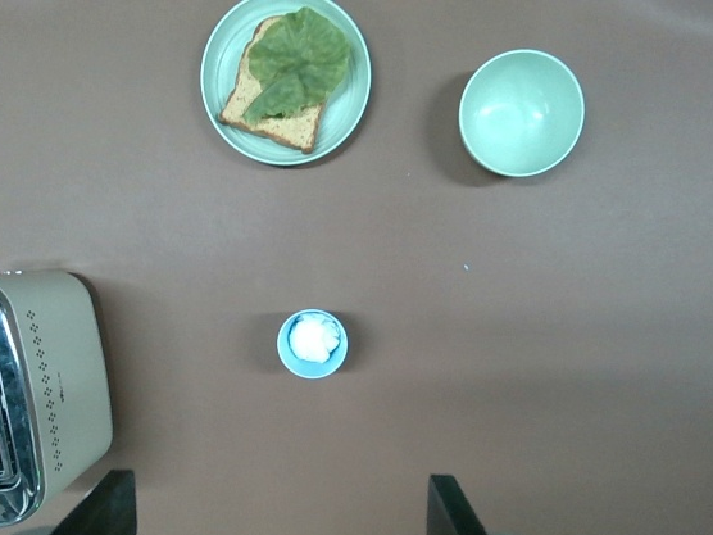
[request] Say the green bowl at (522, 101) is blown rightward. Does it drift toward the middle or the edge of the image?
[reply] the edge
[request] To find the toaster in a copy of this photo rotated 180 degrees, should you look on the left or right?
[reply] right
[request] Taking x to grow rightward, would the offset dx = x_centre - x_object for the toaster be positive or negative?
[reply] positive
